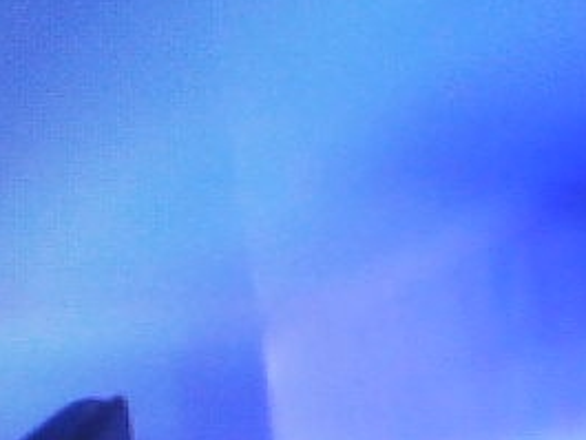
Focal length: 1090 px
> How much distance separates the camera from the spot at pixel column 319, row 45 in m? Digits only.
0.118
> Which is more close to camera, the spot at pixel column 381, row 438 or the spot at pixel column 328, row 118?
spot at pixel column 328, row 118
> Please report the distance between the lens and the spot at pixel column 204, row 118. [m] Digits only.
0.136
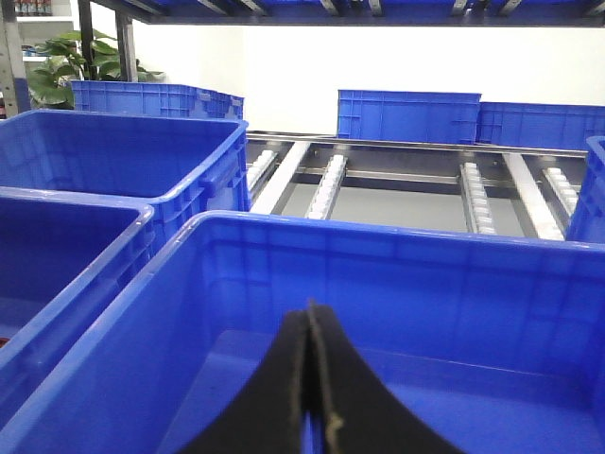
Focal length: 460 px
> How much distance separates the camera from the spot at pixel column 361, row 293 in m? Digits only.
0.498
> Which is more close to camera, the spot at pixel column 164, row 255 or the spot at pixel column 363, row 124?
spot at pixel column 164, row 255
> Please report the distance between the lens and the spot at pixel column 348, row 246. [m] Digits only.
0.473
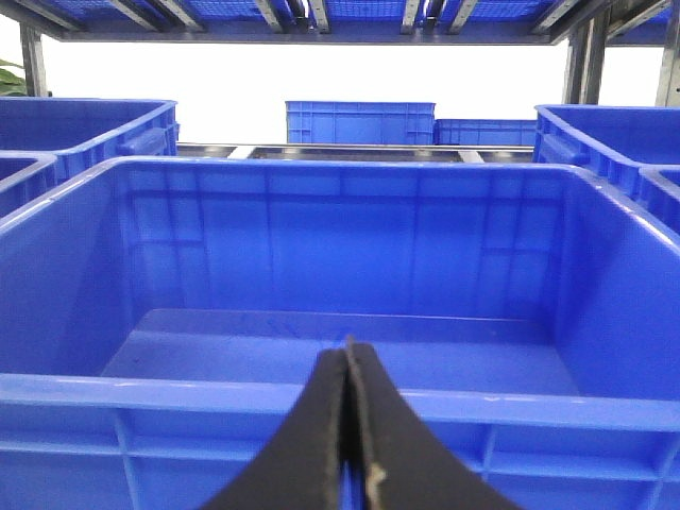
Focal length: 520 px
> How much distance separates the camera from the spot at pixel column 179, row 200 in m? Digits only.
0.491
> Which is more close to camera, the spot at pixel column 172, row 431 or the spot at pixel column 139, row 344?
spot at pixel column 172, row 431
> Please report the distance between the lens and the spot at pixel column 269, row 325. [m] Digits only.
0.514
